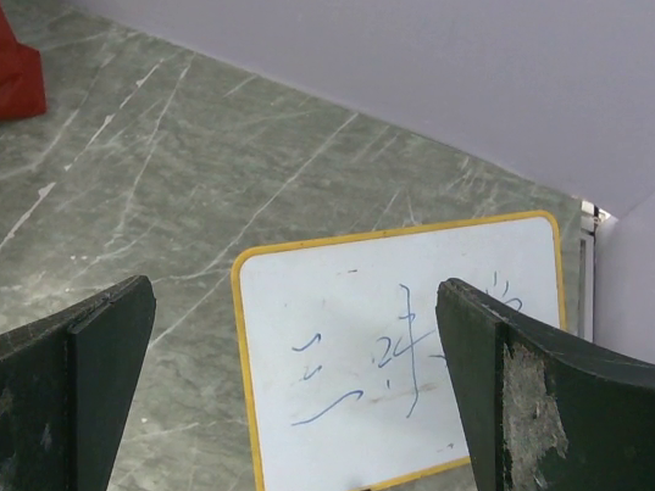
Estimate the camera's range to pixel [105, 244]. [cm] about 48.8 cm
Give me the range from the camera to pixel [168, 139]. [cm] about 57.0 cm
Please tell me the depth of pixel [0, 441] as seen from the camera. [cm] about 7.3 cm
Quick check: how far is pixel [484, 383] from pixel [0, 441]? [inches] about 3.8 in
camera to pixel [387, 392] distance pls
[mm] about 398 mm
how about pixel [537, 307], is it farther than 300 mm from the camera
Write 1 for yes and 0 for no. 1
